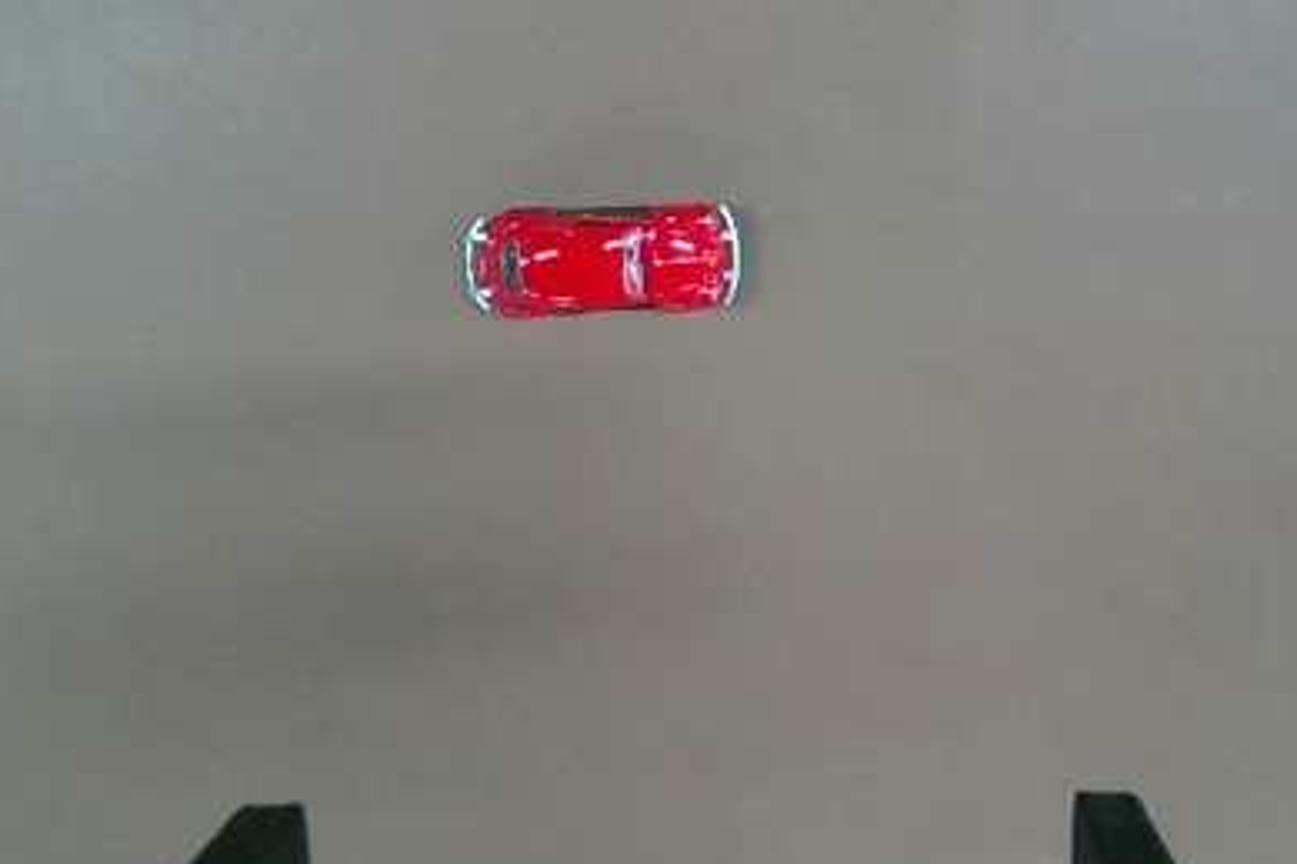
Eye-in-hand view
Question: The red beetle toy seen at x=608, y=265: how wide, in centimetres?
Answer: roughly 4.2cm

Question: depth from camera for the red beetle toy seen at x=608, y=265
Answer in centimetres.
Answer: roughly 53.8cm

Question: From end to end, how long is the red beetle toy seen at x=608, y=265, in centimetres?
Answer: roughly 11.7cm

